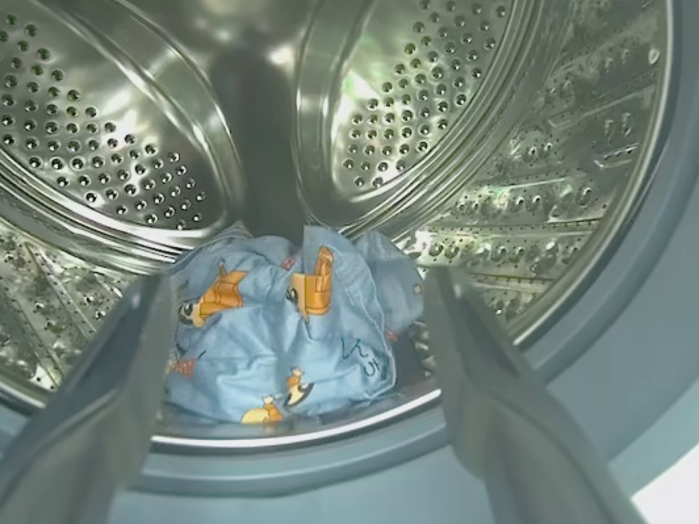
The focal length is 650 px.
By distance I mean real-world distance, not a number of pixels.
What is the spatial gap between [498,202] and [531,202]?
37 millimetres

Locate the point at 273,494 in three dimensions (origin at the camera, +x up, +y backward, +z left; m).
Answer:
(-0.103, -0.302, 0.034)

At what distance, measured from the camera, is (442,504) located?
28.7cm

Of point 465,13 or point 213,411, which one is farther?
point 465,13

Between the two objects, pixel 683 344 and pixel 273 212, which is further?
pixel 273 212

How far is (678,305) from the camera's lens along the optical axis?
0.24 m

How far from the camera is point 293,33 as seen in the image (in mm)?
468

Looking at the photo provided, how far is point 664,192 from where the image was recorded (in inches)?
9.58

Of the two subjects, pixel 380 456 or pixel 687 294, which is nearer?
pixel 687 294

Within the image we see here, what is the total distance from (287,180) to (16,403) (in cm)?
32.6

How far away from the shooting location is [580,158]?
450 mm

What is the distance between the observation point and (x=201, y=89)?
18.99 inches

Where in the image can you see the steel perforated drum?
[66, 110]

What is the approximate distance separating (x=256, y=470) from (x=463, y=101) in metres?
0.36

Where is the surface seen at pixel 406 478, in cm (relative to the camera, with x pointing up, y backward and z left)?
(-9.5, -30.5, -2.4)

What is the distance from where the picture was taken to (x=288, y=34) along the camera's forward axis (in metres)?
0.47

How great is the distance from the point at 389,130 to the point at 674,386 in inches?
14.11

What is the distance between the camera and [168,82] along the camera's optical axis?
1.543 feet
